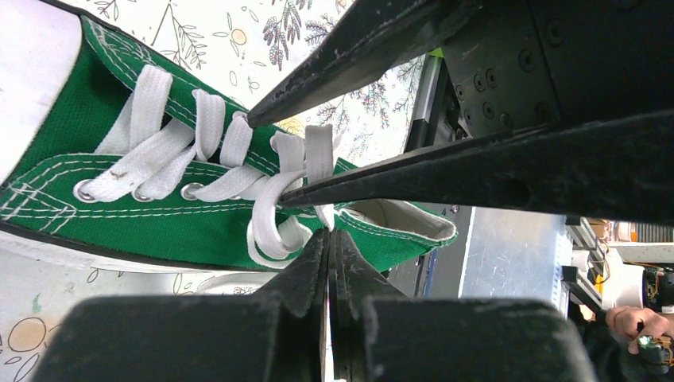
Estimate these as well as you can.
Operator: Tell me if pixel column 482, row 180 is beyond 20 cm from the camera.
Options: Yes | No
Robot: No
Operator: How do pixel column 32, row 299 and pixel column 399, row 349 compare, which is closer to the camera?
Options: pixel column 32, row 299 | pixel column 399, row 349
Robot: pixel column 399, row 349
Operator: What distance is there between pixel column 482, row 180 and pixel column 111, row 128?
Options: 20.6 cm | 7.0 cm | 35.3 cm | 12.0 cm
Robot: 12.0 cm
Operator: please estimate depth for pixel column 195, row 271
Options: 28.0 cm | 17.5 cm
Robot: 17.5 cm
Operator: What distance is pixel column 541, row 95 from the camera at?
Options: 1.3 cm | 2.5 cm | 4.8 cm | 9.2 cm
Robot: 9.2 cm
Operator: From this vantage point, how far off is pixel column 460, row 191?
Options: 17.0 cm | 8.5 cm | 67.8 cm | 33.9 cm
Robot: 8.5 cm
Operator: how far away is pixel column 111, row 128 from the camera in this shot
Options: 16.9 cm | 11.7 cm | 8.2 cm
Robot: 11.7 cm
